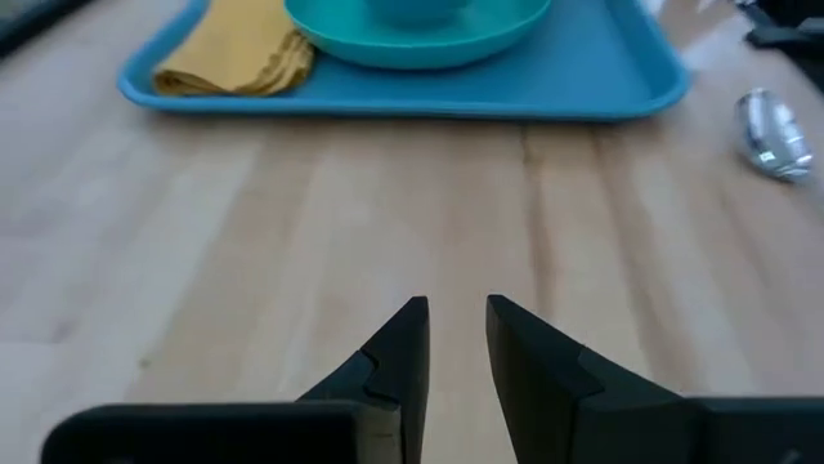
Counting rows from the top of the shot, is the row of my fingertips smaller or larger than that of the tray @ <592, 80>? larger
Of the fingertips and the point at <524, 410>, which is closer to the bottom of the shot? the point at <524, 410>
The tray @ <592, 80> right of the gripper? yes
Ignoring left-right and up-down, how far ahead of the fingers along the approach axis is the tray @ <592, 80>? 26.9 centimeters
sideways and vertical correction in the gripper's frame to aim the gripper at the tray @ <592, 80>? right by 13.5 centimeters, up by 6.0 centimeters
